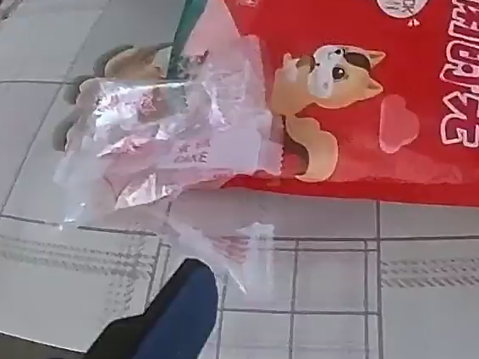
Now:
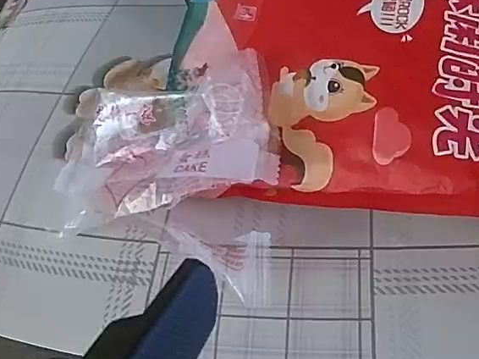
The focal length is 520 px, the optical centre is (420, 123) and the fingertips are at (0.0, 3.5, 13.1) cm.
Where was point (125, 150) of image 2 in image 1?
[126, 140]
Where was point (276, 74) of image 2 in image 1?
[279, 60]
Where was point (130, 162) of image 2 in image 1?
[130, 152]
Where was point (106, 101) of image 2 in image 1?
[105, 90]
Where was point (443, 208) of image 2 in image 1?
[453, 198]
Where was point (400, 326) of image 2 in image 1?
[407, 320]
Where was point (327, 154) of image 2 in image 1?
[331, 143]
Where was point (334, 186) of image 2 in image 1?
[339, 176]
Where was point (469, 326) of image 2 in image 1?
[478, 319]
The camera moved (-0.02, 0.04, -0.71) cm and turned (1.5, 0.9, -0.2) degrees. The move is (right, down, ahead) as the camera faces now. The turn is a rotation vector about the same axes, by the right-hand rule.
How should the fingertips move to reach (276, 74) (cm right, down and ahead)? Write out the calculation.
Same point in image 1: (279, 60)
Lens distortion: small
Without the rotation = (279, 60) rotated by (-1.5, -0.9, 0.2) degrees = (271, 73)
Shift in x = 271 − 276 = -5 px, too small to triangulate
Depth by eye ≈ 23.6 cm
Right of the camera ≈ -6.7 cm
Down from the camera ≈ -2.3 cm
From the fingertips = (right, down, depth) − fingertips = (-6.7, -2.3, 23.6) − (0.0, 3.5, 13.1) = (-6.7, -5.8, 10.5) cm
Between the fingers? no
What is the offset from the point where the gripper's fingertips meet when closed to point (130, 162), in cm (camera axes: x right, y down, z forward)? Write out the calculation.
Same point in image 1: (130, 152)
Lens distortion: large, but it mostly cancels out here
Without the rotation = (130, 152) rotated by (-1.5, -0.9, 0.2) degrees = (119, 165)
Shift in x = 119 − 130 = -11 px
Pixels from centre = 119 − 420 = -301 px
Depth = (focal length × move right − pixels from centre × move ahead) / shift = (520 × (-0.02) − (-301) × (-0.71)) / (-11) = (-10.4 − 213.71) / (-11) = -224.11 / (-11) = 20.4 cm
Right of the camera ≈ -12.8 cm
Down from the camera ≈ 1.7 cm
From the fingertips = (right, down, depth) − fingertips = (-12.8, 1.7, 20.4) − (0.0, 3.5, 13.1) = (-12.8, -1.8, 7.3) cm
Between the fingers? no
